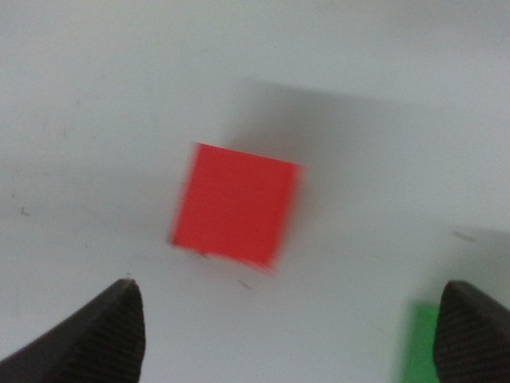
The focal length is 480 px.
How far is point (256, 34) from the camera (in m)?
0.274
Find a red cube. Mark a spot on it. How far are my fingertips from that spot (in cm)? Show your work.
Where the fingertips would meet: at (289, 318), depth ≈ 11.9 cm
Red cube: at (235, 207), depth ≈ 18.1 cm
Ahead = object depth − fingertip depth = 18.1 − 11.9 = 6.2 cm
Right of the fingertips ≈ -1.7 cm
Down from the fingertips ≈ -2.5 cm
Straight-line distance = √(ahead² + right² + down²) = √(6.2² + (-1.7)² + (-2.5)²) = 6.9 cm
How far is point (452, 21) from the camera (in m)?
0.273
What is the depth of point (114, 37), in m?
0.276
